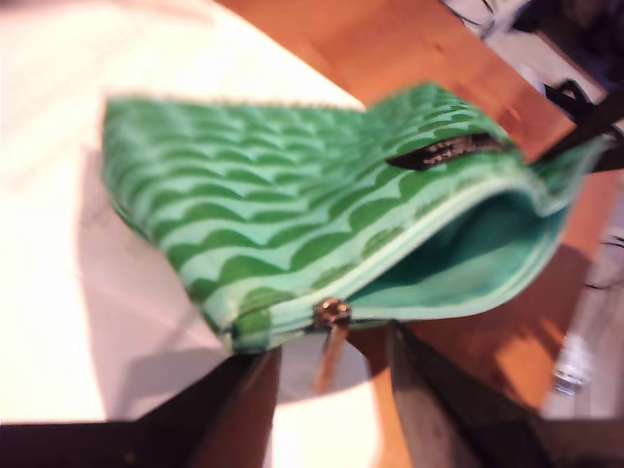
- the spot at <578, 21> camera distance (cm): 219
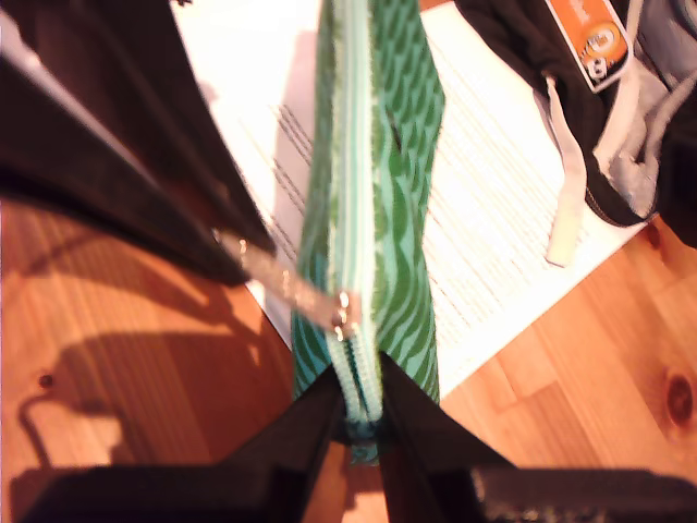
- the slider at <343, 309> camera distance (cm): 11
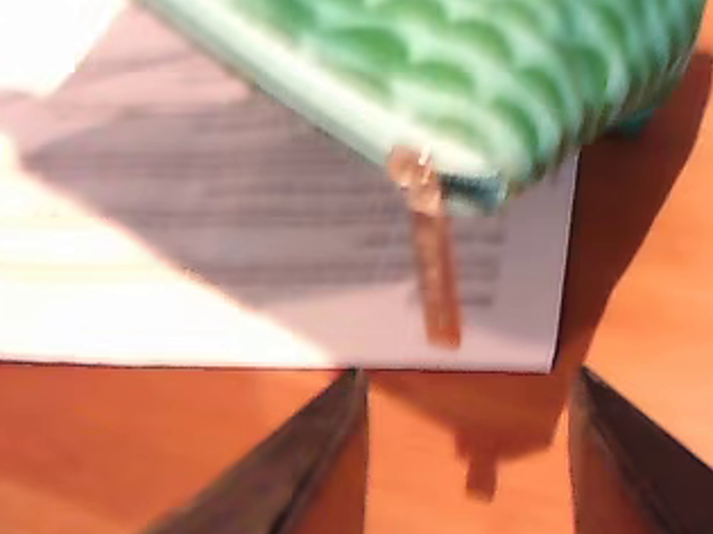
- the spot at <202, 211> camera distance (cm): 30
